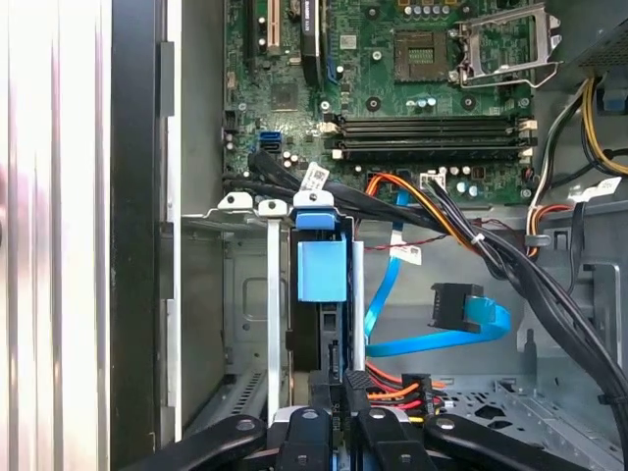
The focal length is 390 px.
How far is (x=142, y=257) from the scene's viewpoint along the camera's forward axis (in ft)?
0.507

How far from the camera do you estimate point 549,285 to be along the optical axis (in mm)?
226

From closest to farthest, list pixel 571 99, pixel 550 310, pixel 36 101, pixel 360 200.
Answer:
pixel 550 310 < pixel 360 200 < pixel 571 99 < pixel 36 101

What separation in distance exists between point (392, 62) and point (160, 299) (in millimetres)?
258

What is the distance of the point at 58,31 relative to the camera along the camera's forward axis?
341mm

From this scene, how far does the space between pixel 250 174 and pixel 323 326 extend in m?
0.165

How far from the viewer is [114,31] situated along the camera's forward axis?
0.156 meters

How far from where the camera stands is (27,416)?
13.22 inches

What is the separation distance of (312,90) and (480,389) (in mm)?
275

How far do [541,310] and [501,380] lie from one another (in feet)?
0.447

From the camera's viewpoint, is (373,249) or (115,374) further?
(373,249)

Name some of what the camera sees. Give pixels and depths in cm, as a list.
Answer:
- motherboard (392, 88): 30.9 cm
- blue carrier handle (322, 271): 16.9 cm
- disk (305, 338): 17.3 cm

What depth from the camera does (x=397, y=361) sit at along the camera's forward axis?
0.321 m

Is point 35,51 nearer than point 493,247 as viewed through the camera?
No

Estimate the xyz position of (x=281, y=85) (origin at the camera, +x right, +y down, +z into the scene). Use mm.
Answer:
(-24, -124, 312)

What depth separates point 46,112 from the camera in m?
0.340

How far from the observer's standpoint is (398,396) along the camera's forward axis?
0.577 ft

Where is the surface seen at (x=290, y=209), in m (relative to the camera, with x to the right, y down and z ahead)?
(-0.009, -0.013, 0.171)
